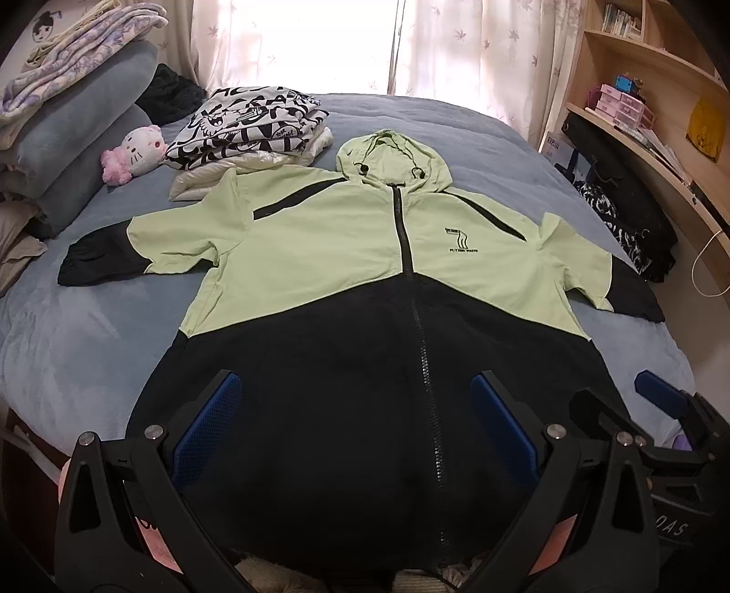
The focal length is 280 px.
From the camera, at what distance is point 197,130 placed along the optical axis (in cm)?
49.9

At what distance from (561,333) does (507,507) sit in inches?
11.14

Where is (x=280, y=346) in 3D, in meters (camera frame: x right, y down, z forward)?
(-0.091, 0.067, 0.313)

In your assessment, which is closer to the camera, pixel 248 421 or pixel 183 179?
pixel 248 421

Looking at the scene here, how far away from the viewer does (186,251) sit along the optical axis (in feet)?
1.345

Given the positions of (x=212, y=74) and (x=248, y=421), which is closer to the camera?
(x=248, y=421)

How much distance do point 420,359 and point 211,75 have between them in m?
1.877

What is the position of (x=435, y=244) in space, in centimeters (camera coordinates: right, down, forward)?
(13.5, -8.0, 47.5)

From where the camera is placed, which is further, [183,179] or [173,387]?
[183,179]

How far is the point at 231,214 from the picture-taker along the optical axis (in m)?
0.467

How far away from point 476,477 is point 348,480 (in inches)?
4.91

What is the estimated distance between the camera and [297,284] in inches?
15.14

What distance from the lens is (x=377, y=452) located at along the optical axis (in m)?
0.236

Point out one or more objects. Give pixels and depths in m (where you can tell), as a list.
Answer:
- folded black-and-white printed garment (248, 128): 0.487 m
- pink-and-white plush cat toy (134, 151)

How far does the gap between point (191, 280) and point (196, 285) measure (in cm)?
1.6

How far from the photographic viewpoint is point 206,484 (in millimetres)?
192

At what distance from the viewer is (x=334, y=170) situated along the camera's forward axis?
634mm

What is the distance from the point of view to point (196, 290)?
14.43 inches
